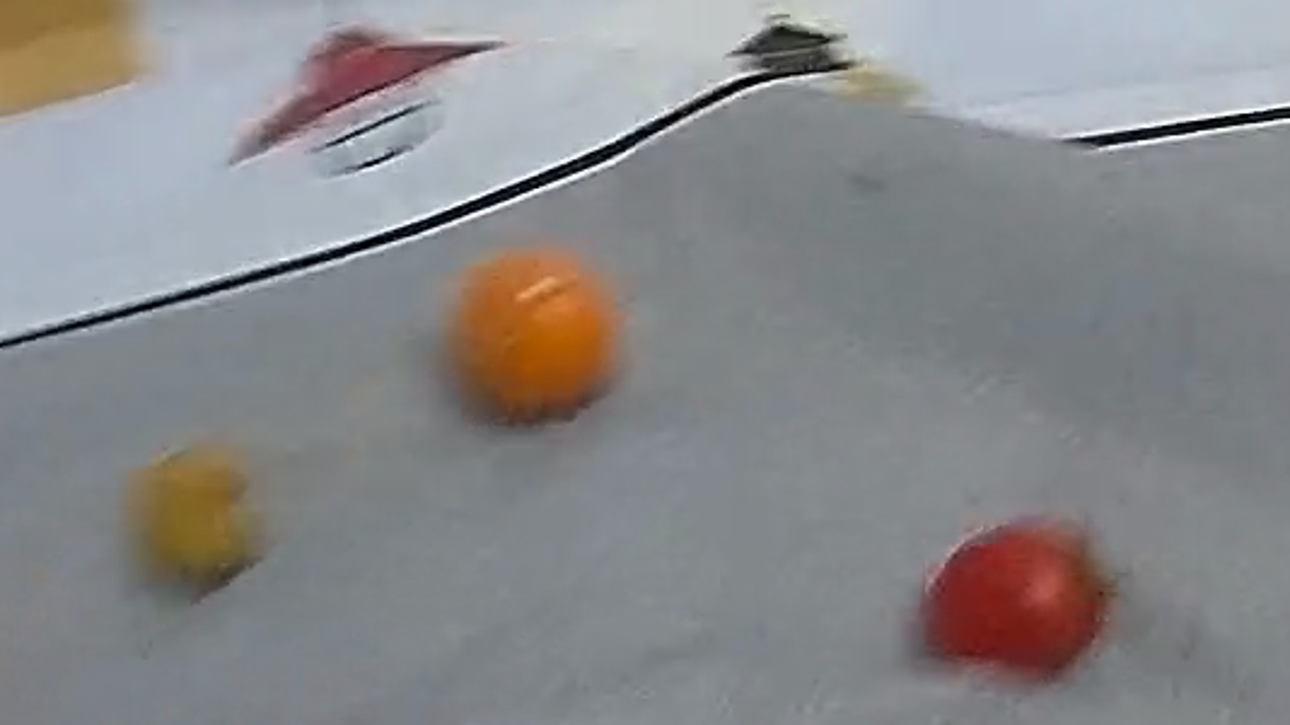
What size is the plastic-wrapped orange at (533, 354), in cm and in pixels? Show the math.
Real size ~ 3.8 cm
Edges: (533, 250), (533, 421)
Size in pixels = 421 - 250 = 171 px
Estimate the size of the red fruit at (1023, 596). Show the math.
Real size ~ 3.4 cm
Edges: (930, 577), (1107, 613)
Size in pixels = sqrt((1107 - 930)**2 + (613 - 577)**2) = 181 px
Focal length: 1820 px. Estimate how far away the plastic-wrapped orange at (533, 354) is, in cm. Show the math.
Distance = focal length * real size / size in pixels = 1820 * 3.8 / 171 = 40.4 cm
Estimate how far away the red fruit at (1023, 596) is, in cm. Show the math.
Distance = focal length * real size / size in pixels = 1820 * 3.4 / 181 = 34.2 cm
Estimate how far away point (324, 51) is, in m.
0.533
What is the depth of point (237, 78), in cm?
53.2
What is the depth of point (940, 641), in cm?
34.2
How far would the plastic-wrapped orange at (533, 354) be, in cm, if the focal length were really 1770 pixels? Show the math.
Distance = focal length * real size / size in pixels = 1770 * 3.8 / 171 = 39.3 cm
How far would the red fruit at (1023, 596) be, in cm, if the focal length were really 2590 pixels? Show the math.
Distance = focal length * real size / size in pixels = 2590 * 3.4 / 181 = 48.7 cm
